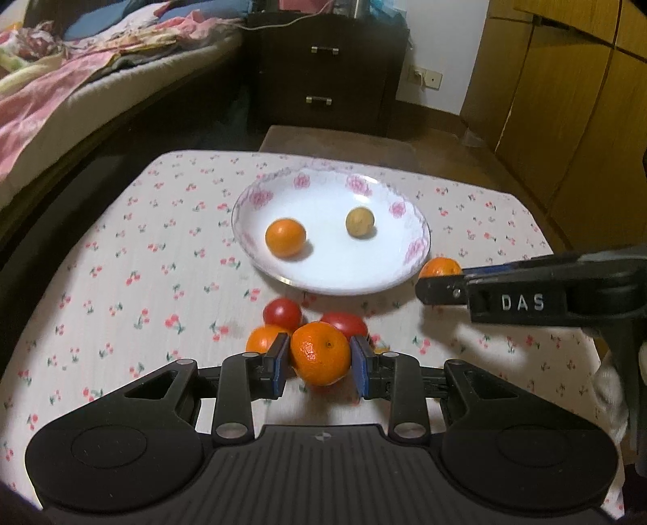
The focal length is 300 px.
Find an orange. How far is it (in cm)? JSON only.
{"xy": [320, 350], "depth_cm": 13.9}
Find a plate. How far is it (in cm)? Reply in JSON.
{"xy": [335, 263], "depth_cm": 27.4}
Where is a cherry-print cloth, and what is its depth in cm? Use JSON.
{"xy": [158, 285], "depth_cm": 23.7}
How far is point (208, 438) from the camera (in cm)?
5.9
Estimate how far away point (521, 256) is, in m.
0.321
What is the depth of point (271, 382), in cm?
10.5
